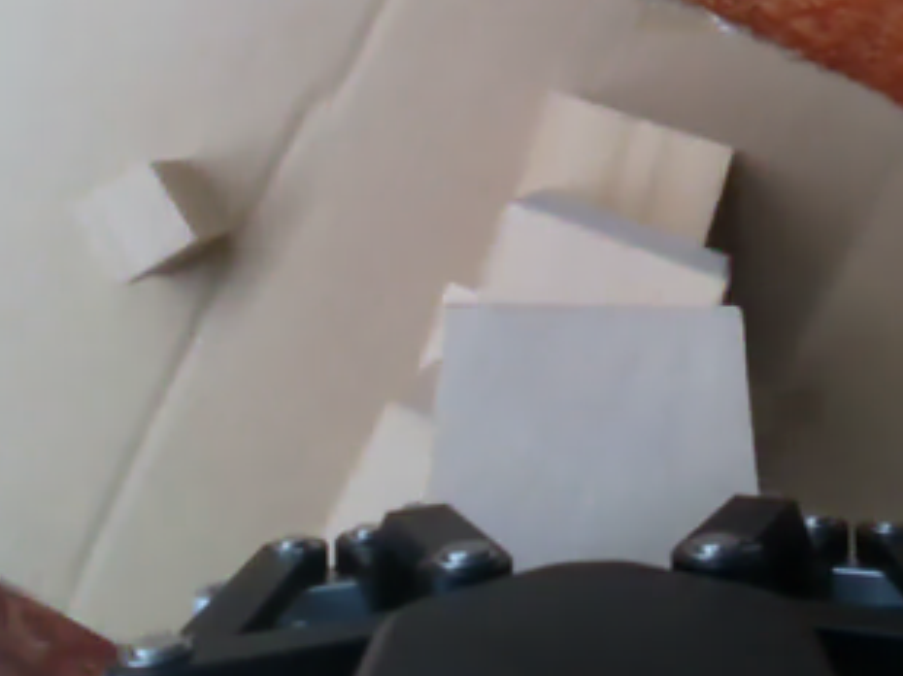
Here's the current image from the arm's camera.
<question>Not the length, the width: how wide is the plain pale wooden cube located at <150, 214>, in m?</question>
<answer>Around 0.042 m</answer>
